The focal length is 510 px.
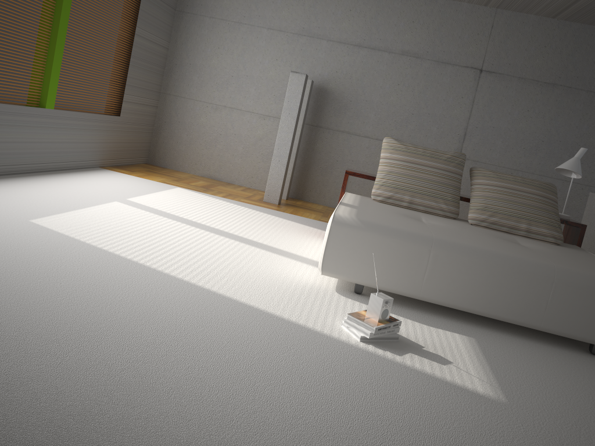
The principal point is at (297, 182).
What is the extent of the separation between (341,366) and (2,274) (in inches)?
67.5

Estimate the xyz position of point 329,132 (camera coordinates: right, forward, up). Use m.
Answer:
(0.46, 7.35, 0.71)

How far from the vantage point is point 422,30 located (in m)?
7.06

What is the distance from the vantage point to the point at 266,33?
738 cm

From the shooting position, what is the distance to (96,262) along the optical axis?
9.85 ft

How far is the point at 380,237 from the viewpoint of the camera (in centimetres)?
337

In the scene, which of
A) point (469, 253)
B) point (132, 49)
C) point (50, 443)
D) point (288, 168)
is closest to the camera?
point (50, 443)

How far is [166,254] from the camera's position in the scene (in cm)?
345

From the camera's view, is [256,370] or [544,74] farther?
[544,74]

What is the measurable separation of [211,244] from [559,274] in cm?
243

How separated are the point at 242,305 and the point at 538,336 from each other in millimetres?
2048

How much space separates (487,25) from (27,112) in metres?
5.71

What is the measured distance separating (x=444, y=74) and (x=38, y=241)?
5.63 metres

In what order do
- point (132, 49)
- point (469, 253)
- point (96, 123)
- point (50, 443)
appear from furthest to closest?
1. point (132, 49)
2. point (96, 123)
3. point (469, 253)
4. point (50, 443)

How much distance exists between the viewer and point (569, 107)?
22.5ft

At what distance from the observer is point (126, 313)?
2412 mm

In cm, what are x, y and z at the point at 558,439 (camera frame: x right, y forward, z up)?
(107, 211, -106)

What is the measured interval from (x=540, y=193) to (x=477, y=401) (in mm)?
2766

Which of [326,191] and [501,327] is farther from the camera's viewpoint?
[326,191]

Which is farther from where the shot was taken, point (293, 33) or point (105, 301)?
point (293, 33)

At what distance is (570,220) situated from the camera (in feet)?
15.6

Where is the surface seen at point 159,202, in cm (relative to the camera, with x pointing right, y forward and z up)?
(-137, 512, -20)

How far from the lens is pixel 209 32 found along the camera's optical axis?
7503 mm
